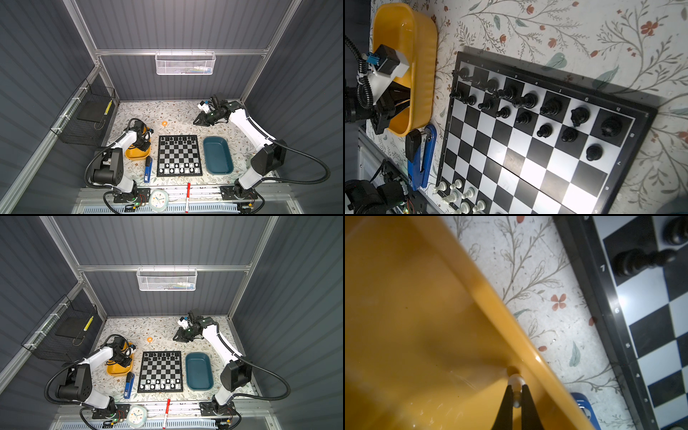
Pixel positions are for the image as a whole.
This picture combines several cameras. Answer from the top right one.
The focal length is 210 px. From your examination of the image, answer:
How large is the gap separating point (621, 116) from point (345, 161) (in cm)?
82.7

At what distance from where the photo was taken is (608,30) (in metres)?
0.273

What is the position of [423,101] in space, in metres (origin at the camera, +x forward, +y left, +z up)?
(0.407, 0.191, 0.011)

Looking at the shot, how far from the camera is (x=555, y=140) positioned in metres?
0.294

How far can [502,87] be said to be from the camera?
12.80 inches

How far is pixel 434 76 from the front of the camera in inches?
16.36

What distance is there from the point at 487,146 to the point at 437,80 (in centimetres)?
17.7

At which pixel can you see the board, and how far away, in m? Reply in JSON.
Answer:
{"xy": [542, 167], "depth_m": 0.306}

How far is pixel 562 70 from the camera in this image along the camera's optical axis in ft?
0.984

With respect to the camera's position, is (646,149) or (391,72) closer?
(646,149)

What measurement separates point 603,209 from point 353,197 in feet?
1.600

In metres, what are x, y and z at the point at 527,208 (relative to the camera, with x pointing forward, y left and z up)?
(0.322, -0.014, -0.142)

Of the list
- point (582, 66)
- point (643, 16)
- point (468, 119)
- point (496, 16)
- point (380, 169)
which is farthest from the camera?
point (380, 169)

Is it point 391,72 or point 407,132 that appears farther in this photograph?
point 407,132

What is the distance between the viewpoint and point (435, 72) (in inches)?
16.33

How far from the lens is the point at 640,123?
0.251 m

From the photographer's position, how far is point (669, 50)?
0.825 ft
